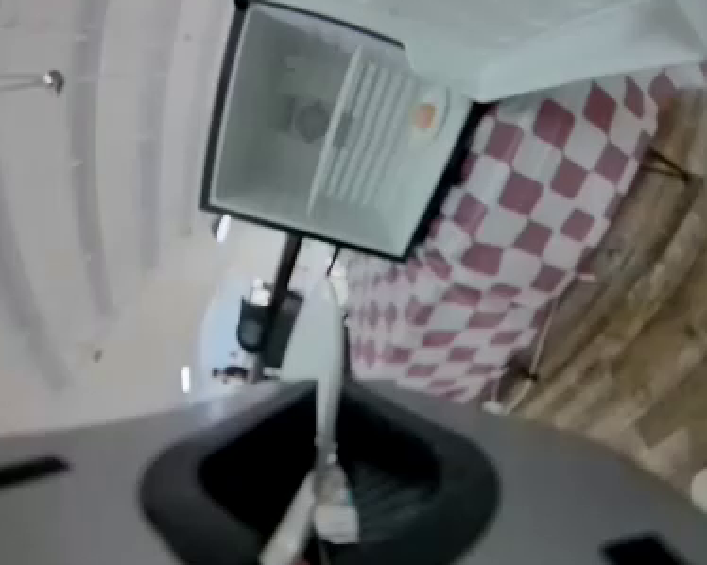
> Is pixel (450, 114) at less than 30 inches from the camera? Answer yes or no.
Yes
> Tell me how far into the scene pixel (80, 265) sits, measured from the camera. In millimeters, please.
2087 millimeters
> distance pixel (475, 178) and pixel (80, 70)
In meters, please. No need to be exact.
2.87 meters
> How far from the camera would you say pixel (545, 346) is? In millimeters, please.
987 millimeters
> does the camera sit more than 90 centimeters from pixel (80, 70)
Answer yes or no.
Yes
